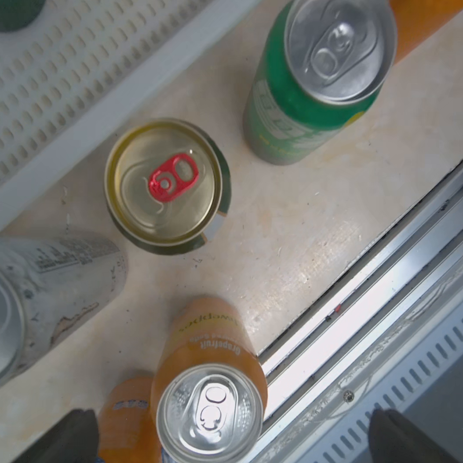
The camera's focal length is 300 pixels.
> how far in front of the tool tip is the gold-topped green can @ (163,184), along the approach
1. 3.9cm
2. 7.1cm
2.
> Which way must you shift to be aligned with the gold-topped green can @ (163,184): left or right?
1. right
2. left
2.
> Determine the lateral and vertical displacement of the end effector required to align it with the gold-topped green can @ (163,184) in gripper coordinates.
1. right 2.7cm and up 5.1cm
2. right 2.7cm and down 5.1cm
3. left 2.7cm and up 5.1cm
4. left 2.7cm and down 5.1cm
3.
